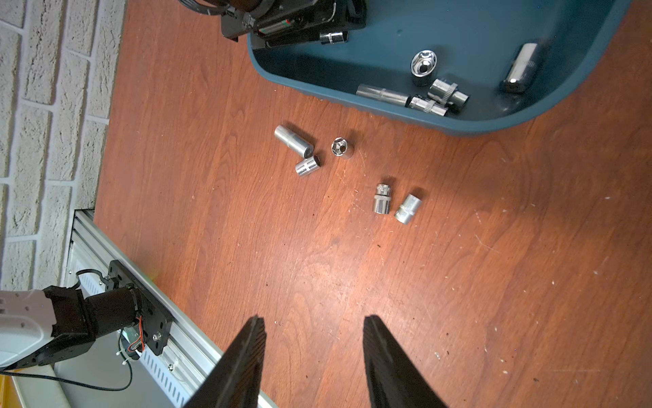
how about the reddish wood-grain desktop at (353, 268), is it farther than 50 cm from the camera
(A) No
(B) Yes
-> A
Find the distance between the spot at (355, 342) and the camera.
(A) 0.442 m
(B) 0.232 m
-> B
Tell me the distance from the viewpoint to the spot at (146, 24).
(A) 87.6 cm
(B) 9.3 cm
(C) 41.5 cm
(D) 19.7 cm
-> C
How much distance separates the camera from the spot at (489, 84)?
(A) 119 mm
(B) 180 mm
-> B
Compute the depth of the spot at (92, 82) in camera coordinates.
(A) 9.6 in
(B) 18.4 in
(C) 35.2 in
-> B
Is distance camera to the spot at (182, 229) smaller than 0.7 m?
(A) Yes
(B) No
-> A
